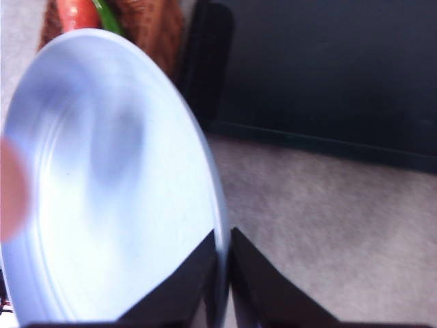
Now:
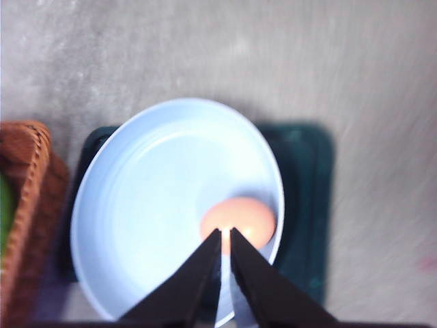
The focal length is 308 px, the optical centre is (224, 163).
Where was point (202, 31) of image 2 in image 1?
out of view
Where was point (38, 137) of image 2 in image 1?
out of view
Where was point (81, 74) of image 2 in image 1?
out of view
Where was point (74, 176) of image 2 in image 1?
[189, 23]
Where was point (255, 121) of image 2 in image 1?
out of view
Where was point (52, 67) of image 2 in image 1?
out of view
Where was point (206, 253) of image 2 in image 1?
on the gripper
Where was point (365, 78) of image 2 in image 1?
out of view
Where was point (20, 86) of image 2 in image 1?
out of view
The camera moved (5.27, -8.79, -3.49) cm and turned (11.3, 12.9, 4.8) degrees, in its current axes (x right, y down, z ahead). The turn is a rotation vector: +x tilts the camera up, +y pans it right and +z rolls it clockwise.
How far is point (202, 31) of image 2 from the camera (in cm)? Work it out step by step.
Match in image 1: out of view, so can't triangulate
Depth by eye ≈ 33.7 cm
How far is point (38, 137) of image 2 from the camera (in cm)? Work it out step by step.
Match in image 1: out of view, so can't triangulate
Depth by eye ≈ 30.7 cm
